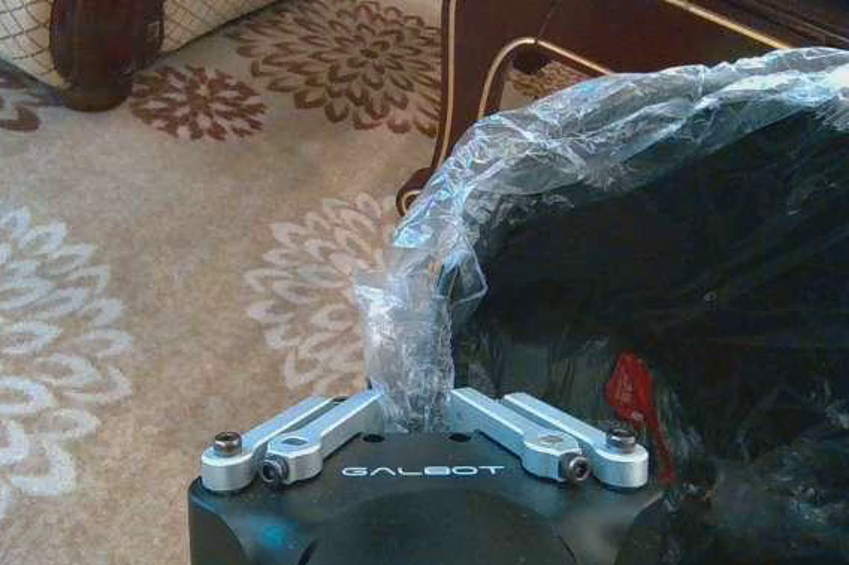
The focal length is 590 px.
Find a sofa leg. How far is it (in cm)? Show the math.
Pixel: (76, 97)
Edges: (65, 103), (131, 90)
Size in the image = sqrt((131 - 65)^2 + (103 - 90)^2) = 67 px
Actual size: about 9.6 cm
Depth = focal length * actual size / size in the image = 590 * 9.6 / 67 = 84.5 cm
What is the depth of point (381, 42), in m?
1.29
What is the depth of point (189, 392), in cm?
60.0
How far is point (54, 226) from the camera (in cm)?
70.5
